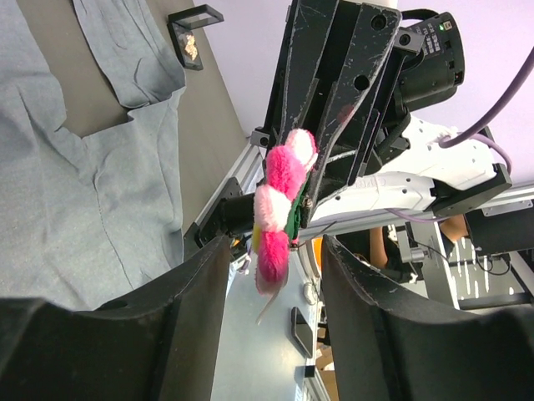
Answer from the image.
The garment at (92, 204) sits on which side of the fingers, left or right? The garment at (92, 204) lies to the gripper's left.
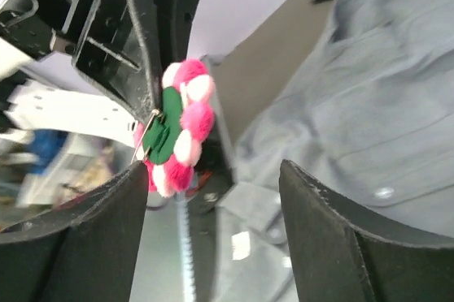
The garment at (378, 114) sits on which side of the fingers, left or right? The garment at (378, 114) lies to the gripper's right.
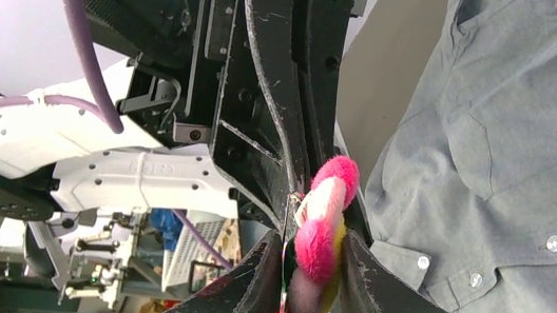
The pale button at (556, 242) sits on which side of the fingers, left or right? The pale button at (556, 242) lies to the gripper's right.
